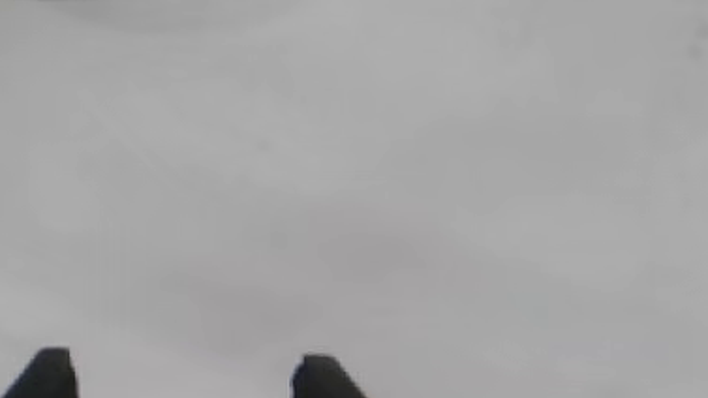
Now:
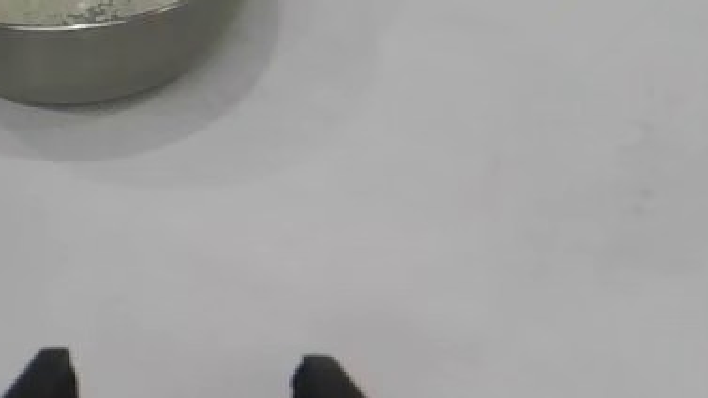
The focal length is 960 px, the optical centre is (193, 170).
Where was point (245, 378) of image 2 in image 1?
[256, 248]
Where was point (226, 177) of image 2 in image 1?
[235, 16]
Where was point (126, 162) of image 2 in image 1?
[122, 0]
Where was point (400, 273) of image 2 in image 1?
[429, 126]
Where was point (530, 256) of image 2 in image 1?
[574, 104]
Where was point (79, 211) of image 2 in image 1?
[71, 59]
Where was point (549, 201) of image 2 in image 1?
[599, 39]
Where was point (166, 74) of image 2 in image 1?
out of view
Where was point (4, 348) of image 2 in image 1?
out of view
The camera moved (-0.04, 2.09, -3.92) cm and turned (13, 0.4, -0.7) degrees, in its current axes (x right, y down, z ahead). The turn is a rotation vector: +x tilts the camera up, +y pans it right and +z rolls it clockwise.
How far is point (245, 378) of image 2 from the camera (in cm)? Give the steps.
Same point in image 1: (256, 248)
Lens distortion: small
Without the rotation = (256, 248) rotated by (-13, -0.4, 0.7) degrees = (250, 476)
Parallax in y = 476 - 378 = 98 px
Pixels from centre = 476 - 170 = 306 px
Depth = (focal length * move down - pixels from centre * move ahead) / parallax = (960 * 2.09 - 306 * (-3.92)) / 98 = (2006.4 - (-1199.52)) / 98 = 3205.92 / 98 = 32.7 cm
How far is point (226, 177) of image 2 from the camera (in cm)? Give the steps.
Same point in image 1: (235, 16)
Lens distortion: small
Without the rotation = (235, 16) rotated by (-13, -0.4, 0.7) degrees = (228, 236)
Parallax in y = 236 - 177 = 59 px
Pixels from centre = 236 - 170 = 66 px
Depth = (focal length * move down - pixels from centre * move ahead) / parallax = (960 * 2.09 - 66 * (-3.92)) / 59 = (2006.4 - (-258.72)) / 59 = 2265.12 / 59 = 38.4 cm
